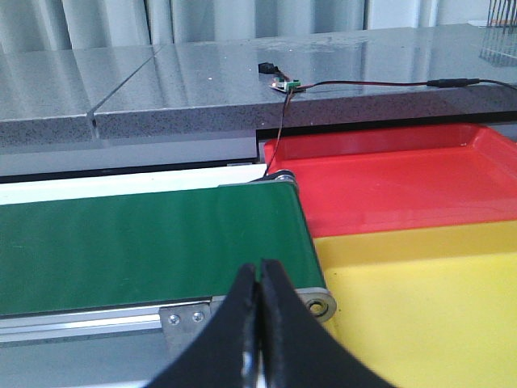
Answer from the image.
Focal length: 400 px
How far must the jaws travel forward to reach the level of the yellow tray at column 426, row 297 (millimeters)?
187 mm.
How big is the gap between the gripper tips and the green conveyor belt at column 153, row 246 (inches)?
8.3 in.
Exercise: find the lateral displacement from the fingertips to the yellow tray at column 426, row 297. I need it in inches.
5.5 in right.
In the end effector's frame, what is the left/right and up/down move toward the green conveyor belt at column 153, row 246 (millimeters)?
84 mm left, then 83 mm down.
